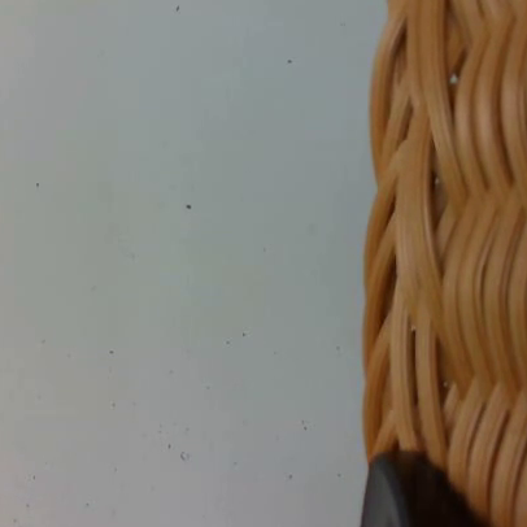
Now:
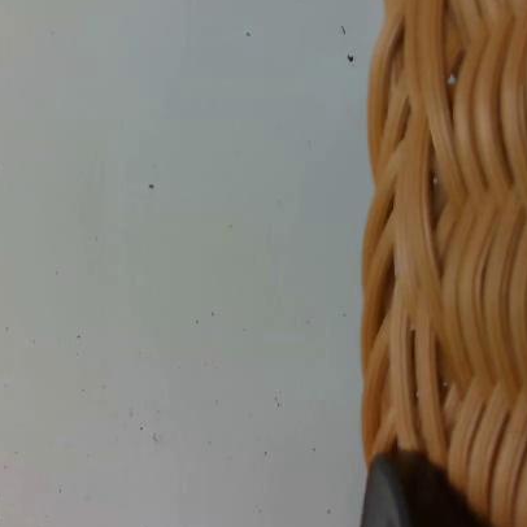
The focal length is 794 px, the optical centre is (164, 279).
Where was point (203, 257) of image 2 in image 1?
[233, 277]
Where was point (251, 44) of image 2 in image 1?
[286, 71]
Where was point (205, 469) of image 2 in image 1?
[229, 487]
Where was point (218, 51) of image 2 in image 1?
[254, 76]
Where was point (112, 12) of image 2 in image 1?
[152, 36]
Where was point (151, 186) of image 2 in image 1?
[184, 206]
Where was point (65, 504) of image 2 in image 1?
[91, 516]
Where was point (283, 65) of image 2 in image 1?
[317, 92]
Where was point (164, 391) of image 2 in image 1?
[190, 408]
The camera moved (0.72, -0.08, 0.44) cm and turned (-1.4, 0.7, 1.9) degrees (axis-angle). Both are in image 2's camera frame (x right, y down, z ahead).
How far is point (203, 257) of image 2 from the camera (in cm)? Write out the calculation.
Match in image 1: (233, 277)
Lens distortion: small
Without the rotation = (233, 277) rotated by (1.4, -0.7, -1.9) degrees = (223, 255)
Shift in x = 223 - 203 = 20 px
Pixels from centre = 223 - 164 = 59 px
Depth = (focal length · move right - pixels from centre · move ahead) / shift = (794 · 0.72 - 59 · 0.44) / 20 = (571.68 - 25.96) / 20 = 545.72 / 20 = 27.3 cm
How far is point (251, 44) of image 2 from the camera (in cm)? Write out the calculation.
Match in image 1: (286, 71)
Lens distortion: small
Without the rotation = (286, 71) rotated by (1.4, -0.7, -1.9) degrees = (270, 47)
Shift in x = 270 - 251 = 19 px
Pixels from centre = 270 - 164 = 106 px
Depth = (focal length · move right - pixels from centre · move ahead) / shift = (794 · 0.72 - 106 · 0.44) / 19 = (571.68 - 46.64) / 19 = 525.04 / 19 = 27.6 cm
